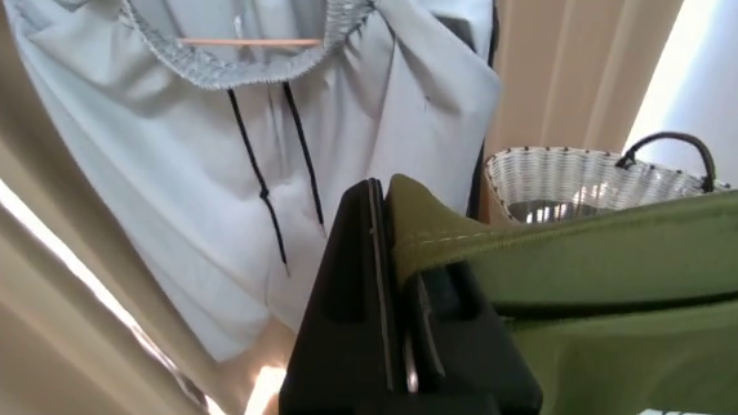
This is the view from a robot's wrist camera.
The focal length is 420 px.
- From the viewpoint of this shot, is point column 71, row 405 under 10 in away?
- no
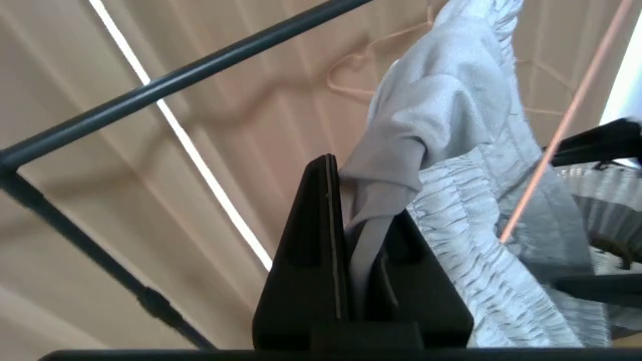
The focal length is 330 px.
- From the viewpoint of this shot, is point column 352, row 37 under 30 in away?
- yes
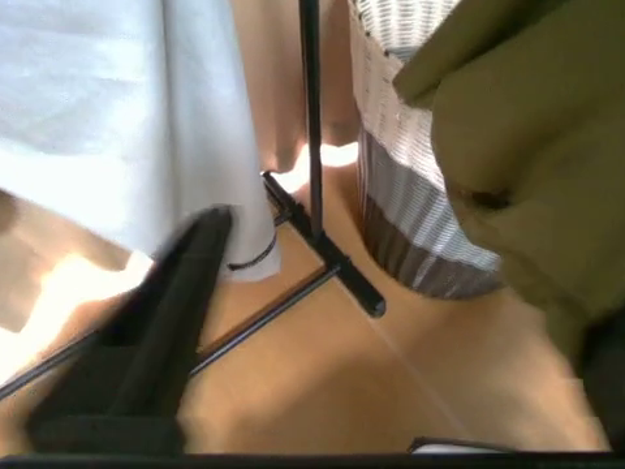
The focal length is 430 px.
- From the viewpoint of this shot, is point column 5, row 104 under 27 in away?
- yes
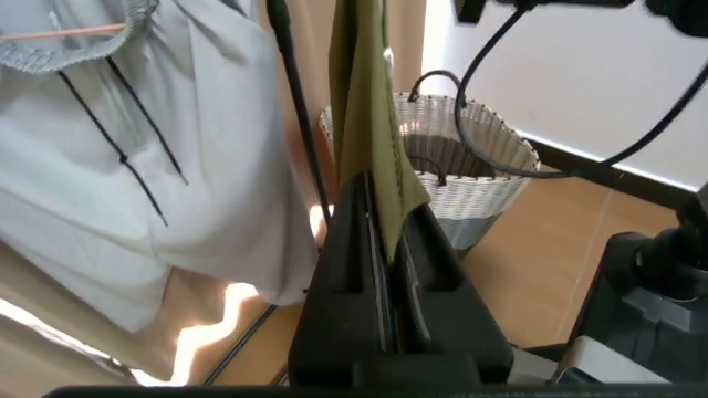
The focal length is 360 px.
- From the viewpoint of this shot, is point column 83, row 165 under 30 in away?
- yes
